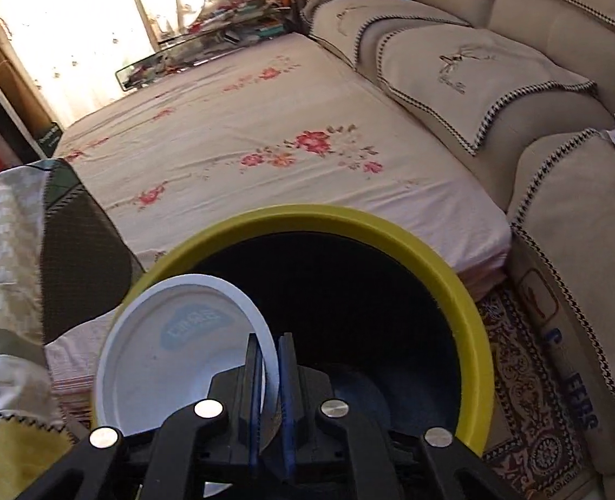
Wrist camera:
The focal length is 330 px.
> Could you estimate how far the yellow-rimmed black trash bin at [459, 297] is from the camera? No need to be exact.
7in
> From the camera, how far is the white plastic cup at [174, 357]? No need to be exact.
5in
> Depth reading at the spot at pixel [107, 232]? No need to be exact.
17in
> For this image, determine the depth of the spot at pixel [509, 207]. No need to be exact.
28in
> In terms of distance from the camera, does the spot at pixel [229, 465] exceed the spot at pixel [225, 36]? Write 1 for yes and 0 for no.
0
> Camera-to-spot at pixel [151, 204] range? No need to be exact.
40in
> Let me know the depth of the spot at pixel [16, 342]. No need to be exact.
6in
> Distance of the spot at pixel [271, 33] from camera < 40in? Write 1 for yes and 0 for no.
0
